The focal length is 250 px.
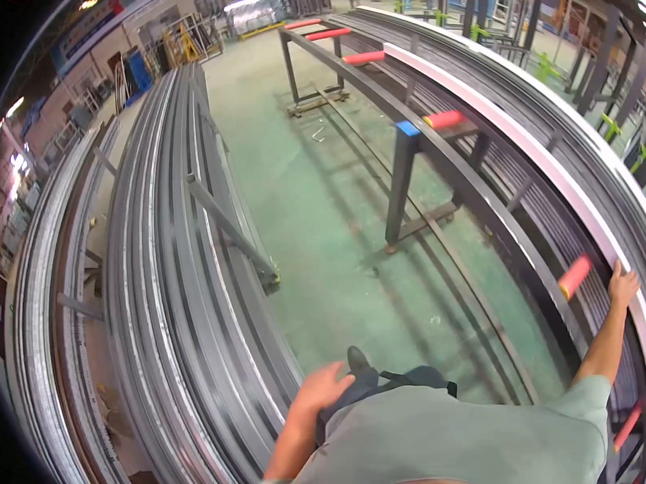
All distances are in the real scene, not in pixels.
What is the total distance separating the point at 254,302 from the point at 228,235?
0.979ft

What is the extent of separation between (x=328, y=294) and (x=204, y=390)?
0.94 meters

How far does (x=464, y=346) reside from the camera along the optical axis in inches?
45.61

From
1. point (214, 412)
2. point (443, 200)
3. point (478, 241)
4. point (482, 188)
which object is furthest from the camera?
point (443, 200)

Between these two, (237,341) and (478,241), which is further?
(478,241)

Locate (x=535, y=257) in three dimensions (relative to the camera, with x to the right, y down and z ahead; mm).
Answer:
(540, 39, 463)

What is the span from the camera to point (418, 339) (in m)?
1.23

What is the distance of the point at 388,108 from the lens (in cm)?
82.7

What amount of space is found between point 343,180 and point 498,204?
1.40 metres

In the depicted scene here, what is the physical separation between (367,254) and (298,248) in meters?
0.46

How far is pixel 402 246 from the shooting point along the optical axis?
5.027 ft

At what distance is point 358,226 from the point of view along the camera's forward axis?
1.69 m

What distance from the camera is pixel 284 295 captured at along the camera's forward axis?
4.945 feet

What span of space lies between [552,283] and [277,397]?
0.89 meters

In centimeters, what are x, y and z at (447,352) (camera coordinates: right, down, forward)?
(67.8, 62.5, 115.5)

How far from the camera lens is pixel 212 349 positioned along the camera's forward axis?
75.5 centimetres

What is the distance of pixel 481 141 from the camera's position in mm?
1019

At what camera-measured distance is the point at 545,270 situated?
0.45m

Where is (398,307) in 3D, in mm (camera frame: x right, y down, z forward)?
(433, 381, 1360)

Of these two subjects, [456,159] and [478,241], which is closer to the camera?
[456,159]

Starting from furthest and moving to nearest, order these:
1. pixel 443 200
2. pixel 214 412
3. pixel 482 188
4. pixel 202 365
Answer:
pixel 443 200, pixel 202 365, pixel 214 412, pixel 482 188

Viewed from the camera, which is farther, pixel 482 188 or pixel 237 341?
pixel 237 341

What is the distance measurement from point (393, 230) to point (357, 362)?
743 mm
